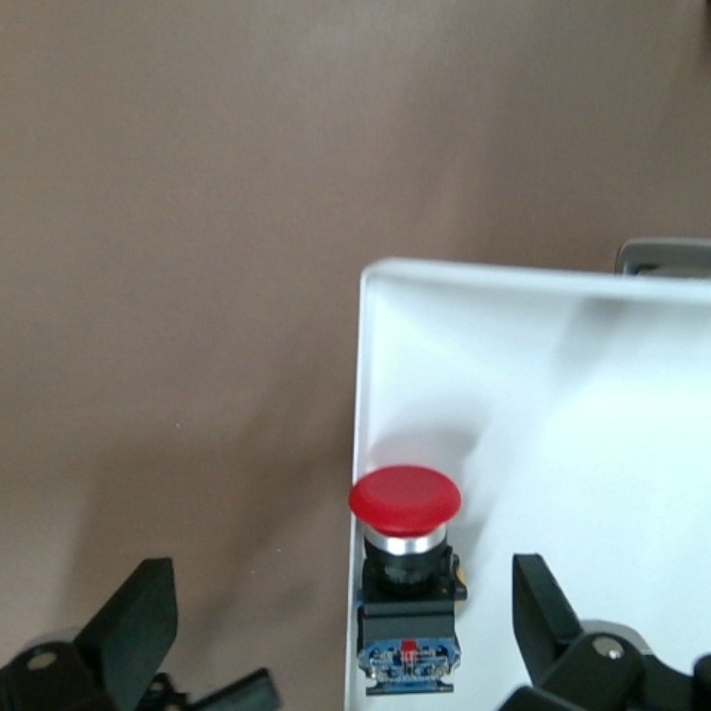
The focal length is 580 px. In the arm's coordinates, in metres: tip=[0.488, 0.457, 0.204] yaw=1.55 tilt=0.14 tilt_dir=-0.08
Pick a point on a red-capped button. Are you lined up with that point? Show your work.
Red-capped button: pixel (405, 502)
Going straight down, the gripper lands at: (350, 496)
Gap right in the picture ≈ 0.019 m
Gap up in the picture ≈ -0.001 m
Picture right, in the arm's axes = (cos(yaw), sin(yaw)) = (cos(1.55), sin(1.55)) = (0.021, 1.000)
Picture up, in the arm's axes = (-sin(yaw), cos(yaw)) = (-1.000, 0.021)
Move = gap right × picture right + gap up × picture up = 0.019 × (0.021, 1.000) + (-0.001) × (-1.000, 0.021) = (0.001, 0.019) m
Target = tip + move = (0.488, 0.457) + (0.001, 0.019) = (0.489, 0.476) m
Length of the move = √(0.001² + 0.019²) = 0.019 m
Lined up (within 0.02 m)? 0.019 < 0.02, so yes
